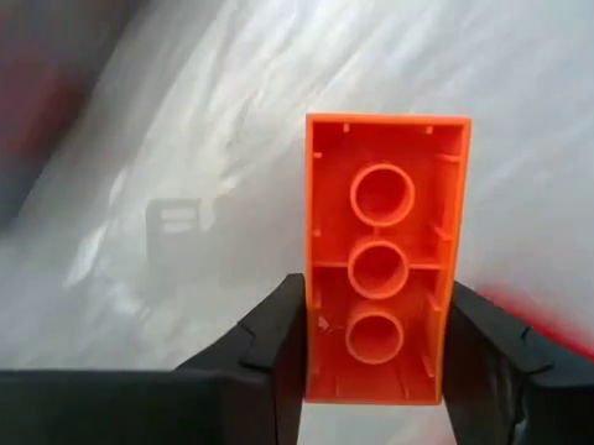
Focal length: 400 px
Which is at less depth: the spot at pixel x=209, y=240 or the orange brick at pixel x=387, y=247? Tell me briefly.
The closer one is the orange brick at pixel x=387, y=247.
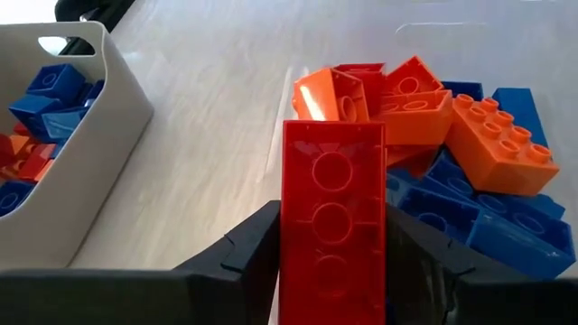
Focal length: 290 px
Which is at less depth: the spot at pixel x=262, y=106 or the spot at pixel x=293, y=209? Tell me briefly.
The closer one is the spot at pixel x=293, y=209.
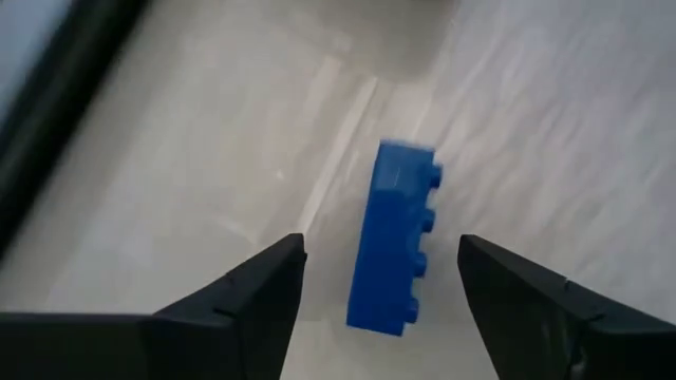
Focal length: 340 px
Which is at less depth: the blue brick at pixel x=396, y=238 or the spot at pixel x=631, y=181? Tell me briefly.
The closer one is the blue brick at pixel x=396, y=238.
